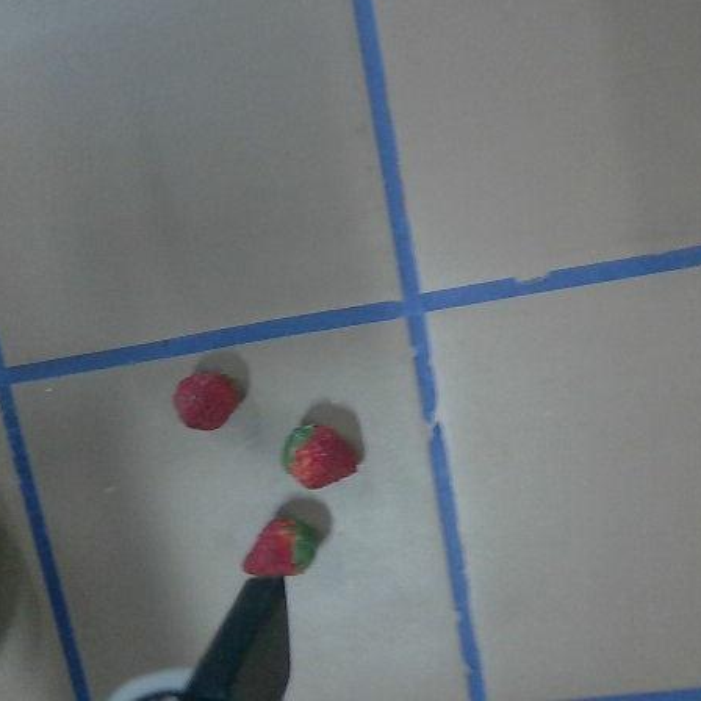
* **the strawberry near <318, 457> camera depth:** 36.4 cm
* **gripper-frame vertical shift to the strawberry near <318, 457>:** Down 2.8 cm
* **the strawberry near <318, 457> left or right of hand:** Left
